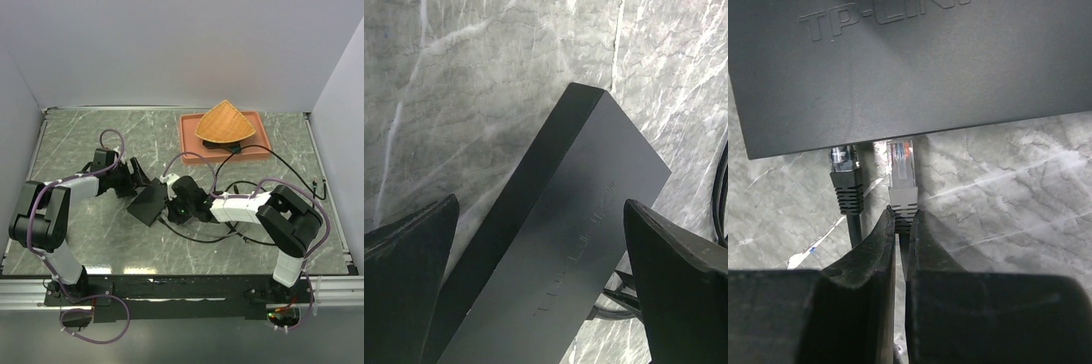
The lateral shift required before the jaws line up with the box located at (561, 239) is eleven millimetres right.
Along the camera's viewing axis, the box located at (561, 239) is one hundred seventy-two millimetres out.
